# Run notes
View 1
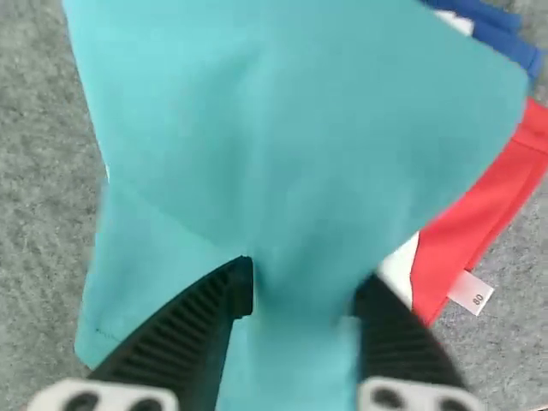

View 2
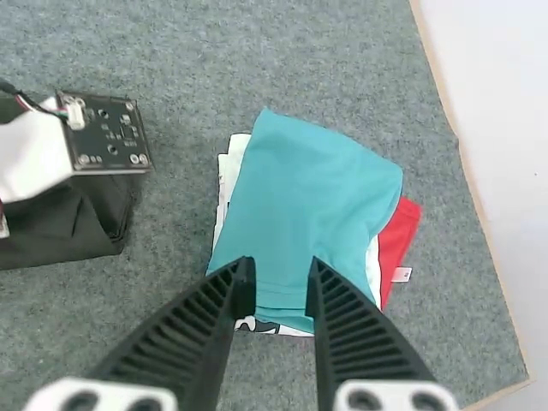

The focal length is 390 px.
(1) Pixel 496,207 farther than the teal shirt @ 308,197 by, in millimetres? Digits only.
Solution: 160
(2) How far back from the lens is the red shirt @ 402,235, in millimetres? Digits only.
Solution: 359
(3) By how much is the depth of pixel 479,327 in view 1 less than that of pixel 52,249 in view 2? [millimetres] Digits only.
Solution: 37
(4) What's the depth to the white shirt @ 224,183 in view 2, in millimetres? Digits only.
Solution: 334
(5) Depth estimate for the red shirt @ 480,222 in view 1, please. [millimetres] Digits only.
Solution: 172
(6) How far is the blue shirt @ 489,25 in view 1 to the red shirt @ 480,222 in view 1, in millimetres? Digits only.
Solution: 91
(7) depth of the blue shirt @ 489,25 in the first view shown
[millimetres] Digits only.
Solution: 179
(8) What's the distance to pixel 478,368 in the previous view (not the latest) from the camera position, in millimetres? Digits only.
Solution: 254
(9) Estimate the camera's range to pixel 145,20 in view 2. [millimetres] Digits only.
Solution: 369
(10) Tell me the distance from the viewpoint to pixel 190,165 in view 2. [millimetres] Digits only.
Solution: 342
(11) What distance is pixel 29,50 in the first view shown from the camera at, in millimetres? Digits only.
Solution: 174
